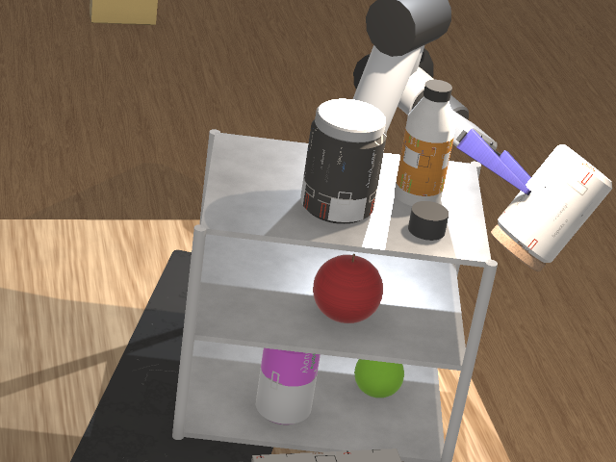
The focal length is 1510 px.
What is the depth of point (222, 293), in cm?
175.9
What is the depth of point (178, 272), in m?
2.05
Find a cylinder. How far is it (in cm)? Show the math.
Position in the image: (428, 220)
Opposite edges: (410, 216), (445, 224)
Apparent span = √((445 − 410)² + (224 − 216)²) = 36 px
Physical span ≈ 3.9 cm
Depth = focal length × physical span / apparent span = 1510 × 3.9 / 36 = 163.6 cm
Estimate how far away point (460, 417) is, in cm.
172.8
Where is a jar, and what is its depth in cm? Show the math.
Position in the image: (344, 161)
Opposite edges: (333, 222), (353, 100)
Apparent span = √((353 − 333)² + (222 − 100)²) = 124 px
Physical span ≈ 13.5 cm
Depth = focal length × physical span / apparent span = 1510 × 13.5 / 124 = 164.4 cm
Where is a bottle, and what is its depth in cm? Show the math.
Position in the image: (426, 146)
Opposite edges: (415, 202), (440, 79)
Apparent span = √((440 − 415)² + (202 − 79)²) = 126 px
Physical span ≈ 14.2 cm
Depth = focal length × physical span / apparent span = 1510 × 14.2 / 126 = 170.2 cm
